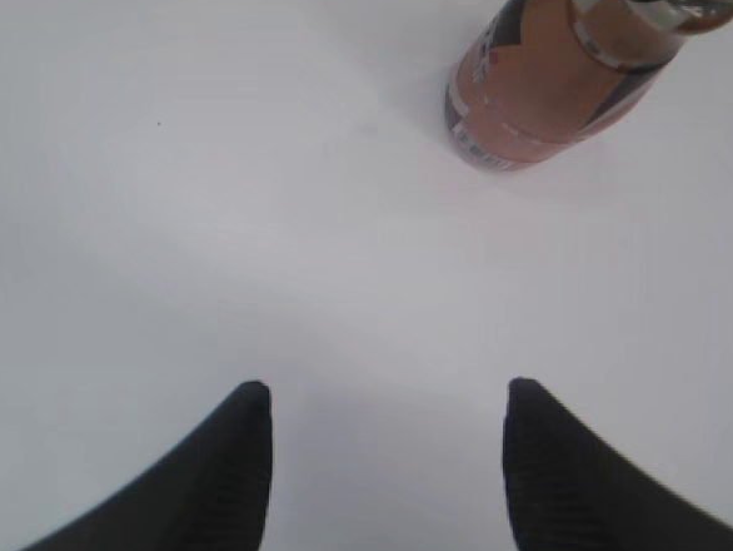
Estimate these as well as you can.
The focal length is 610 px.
- range to point 128,415 (mm): 252
- range to the bottle at 567,72 (mm): 181
- range to point 130,530 (mm): 72
- range to point 621,68 (mm): 172
